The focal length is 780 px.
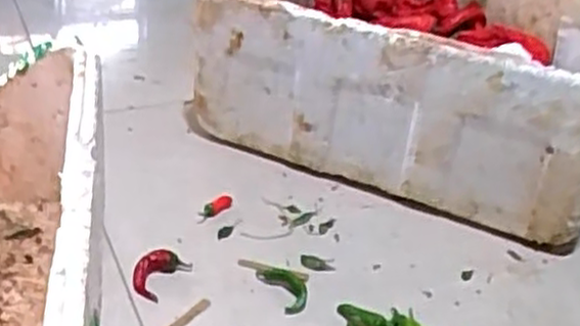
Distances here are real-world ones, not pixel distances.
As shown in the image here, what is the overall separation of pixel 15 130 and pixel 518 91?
2.151ft

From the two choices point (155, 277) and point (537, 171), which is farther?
point (537, 171)

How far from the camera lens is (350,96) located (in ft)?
3.80

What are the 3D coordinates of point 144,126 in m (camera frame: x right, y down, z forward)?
(-0.244, -0.062, 1.288)

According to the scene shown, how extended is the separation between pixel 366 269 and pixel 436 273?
92mm

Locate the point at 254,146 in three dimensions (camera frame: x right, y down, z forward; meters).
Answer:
(-0.057, -0.026, 1.231)

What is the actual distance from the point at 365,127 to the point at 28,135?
48.9cm

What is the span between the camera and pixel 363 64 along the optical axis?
114.4cm

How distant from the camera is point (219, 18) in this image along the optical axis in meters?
1.15

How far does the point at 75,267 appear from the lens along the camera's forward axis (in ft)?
1.99

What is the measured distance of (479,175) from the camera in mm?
1124

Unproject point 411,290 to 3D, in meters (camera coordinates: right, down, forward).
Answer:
(0.156, 0.166, 1.027)

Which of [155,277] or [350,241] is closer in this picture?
[155,277]

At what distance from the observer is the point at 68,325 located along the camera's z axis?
0.56 metres

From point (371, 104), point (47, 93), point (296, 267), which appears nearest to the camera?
point (47, 93)

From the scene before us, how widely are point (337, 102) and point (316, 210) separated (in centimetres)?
16.3

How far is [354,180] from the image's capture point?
3.939ft

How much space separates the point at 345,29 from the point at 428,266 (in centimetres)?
35.6

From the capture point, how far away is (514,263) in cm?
110.2

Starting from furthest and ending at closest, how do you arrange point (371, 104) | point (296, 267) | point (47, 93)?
point (371, 104), point (296, 267), point (47, 93)

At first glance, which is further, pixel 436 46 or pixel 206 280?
pixel 436 46

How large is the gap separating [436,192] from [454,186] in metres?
0.03

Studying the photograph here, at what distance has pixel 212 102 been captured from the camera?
123.9cm
